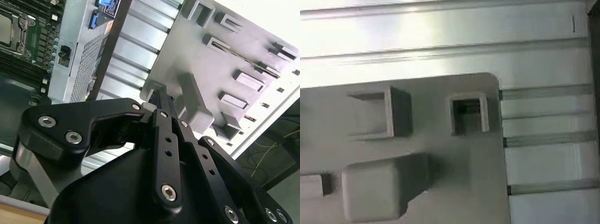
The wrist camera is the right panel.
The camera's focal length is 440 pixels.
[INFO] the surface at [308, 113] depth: 372mm
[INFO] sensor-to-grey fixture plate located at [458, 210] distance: 355mm
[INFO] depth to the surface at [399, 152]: 361mm
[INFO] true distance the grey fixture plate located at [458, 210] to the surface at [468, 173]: 30mm
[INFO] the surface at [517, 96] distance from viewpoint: 360mm
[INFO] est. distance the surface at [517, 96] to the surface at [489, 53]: 43mm
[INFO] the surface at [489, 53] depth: 364mm
